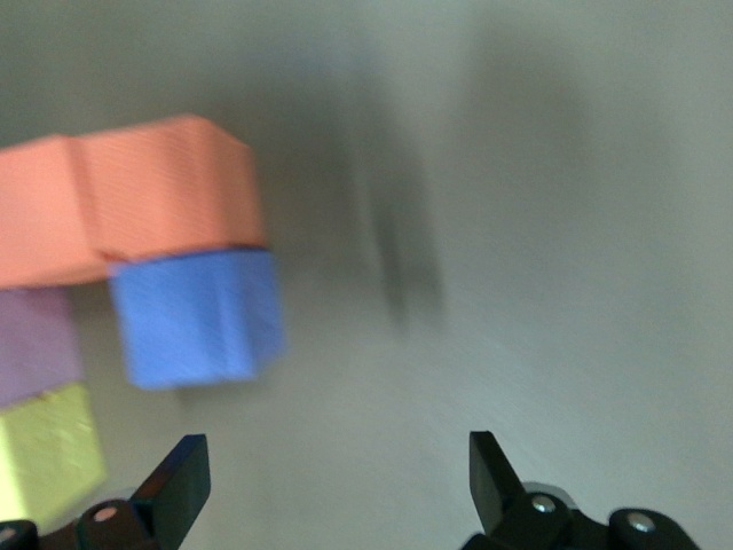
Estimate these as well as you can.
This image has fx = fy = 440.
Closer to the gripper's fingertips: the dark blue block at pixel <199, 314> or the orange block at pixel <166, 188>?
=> dark blue block
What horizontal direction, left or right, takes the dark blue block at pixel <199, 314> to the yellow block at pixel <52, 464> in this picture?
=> left
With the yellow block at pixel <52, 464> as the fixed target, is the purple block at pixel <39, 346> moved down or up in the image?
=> down
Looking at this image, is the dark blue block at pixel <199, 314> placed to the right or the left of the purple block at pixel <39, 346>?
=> right
